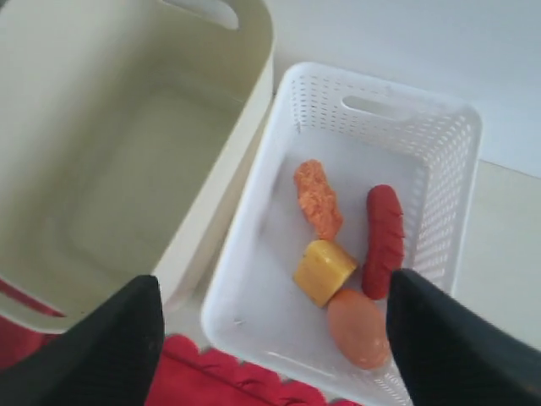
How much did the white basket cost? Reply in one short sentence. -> The photo doesn't show what the basket cost.
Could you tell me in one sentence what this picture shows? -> A white basket holding four food-like items sits beside a larger, empty cream-coloured bin, with two dark gripper fingers at the bottom and something red beneath them.
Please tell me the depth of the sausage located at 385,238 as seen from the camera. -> Close to 13.3 inches.
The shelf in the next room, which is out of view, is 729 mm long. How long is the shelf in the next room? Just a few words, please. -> 729 mm long
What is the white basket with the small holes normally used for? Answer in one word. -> Storage
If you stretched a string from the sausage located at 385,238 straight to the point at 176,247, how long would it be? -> Straight line: 7.0 inches.
